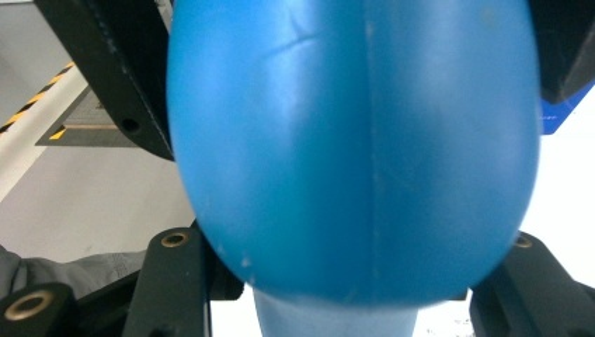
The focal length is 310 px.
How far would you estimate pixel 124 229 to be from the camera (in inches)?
45.71

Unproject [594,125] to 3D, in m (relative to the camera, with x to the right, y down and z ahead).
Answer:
(0.332, -0.047, 0.339)

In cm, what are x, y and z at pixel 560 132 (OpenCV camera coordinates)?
(29.5, -4.0, 33.8)

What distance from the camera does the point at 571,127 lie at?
34.1cm

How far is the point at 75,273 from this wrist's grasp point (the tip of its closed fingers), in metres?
0.43

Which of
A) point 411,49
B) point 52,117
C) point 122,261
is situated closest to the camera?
point 411,49

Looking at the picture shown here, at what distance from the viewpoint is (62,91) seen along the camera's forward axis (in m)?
1.90

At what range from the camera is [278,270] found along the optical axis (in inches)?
2.04

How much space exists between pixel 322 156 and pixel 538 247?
0.215ft

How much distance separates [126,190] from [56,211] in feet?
0.96

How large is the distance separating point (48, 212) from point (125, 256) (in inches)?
45.18

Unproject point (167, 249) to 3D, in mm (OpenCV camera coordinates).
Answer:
(-31, 20, 73)

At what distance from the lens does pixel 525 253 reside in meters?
0.07

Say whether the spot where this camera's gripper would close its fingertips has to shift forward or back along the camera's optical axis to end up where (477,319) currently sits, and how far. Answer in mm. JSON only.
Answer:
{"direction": "back", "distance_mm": 41}

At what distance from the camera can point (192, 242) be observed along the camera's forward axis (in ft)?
0.25

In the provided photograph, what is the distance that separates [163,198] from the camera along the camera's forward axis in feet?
4.04

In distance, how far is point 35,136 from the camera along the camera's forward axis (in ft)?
5.41

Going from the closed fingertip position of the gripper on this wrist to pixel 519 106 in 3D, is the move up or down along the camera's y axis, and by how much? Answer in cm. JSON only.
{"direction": "up", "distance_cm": 1.6}

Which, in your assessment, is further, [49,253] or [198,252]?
[49,253]

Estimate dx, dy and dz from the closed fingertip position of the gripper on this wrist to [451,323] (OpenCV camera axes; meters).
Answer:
(0.109, 0.112, 0.119)

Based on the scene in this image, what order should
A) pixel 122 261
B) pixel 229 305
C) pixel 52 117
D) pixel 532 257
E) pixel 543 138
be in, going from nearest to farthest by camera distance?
pixel 532 257 → pixel 229 305 → pixel 543 138 → pixel 122 261 → pixel 52 117

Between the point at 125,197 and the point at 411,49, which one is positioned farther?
the point at 125,197

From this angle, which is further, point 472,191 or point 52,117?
point 52,117

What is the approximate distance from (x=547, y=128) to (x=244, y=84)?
16.06 inches

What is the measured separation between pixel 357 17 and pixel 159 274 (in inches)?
2.39

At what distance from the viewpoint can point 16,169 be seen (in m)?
1.52

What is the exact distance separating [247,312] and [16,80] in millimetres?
2538
